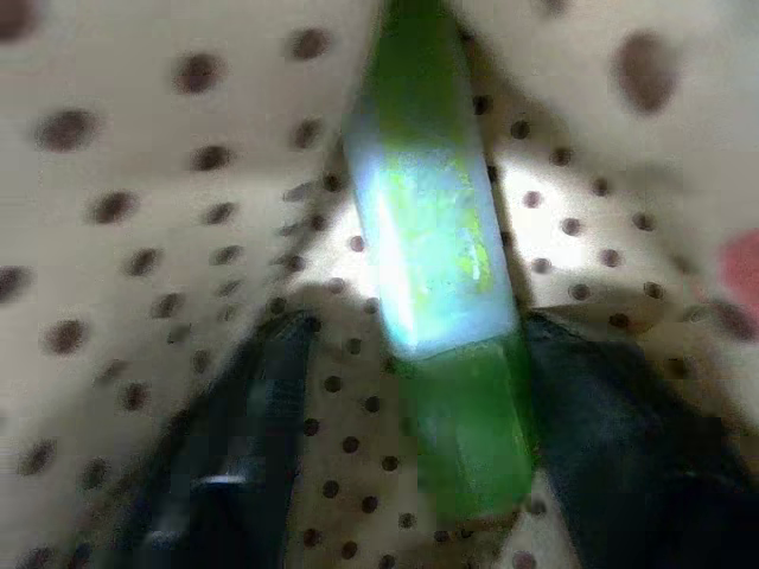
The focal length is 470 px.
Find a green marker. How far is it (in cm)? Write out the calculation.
Pixel: (433, 261)
Opposite edges: (371, 273), (500, 246)
Apparent size = √((500 − 371)² + (273 − 246)²) = 132 px
Actual size ≈ 2.5 cm
Distance = focal length × actual size / apparent size = 470 × 2.5 / 132 = 8.9 cm
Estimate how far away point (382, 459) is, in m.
0.11
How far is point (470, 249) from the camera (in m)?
0.09
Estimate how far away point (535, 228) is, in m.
0.10
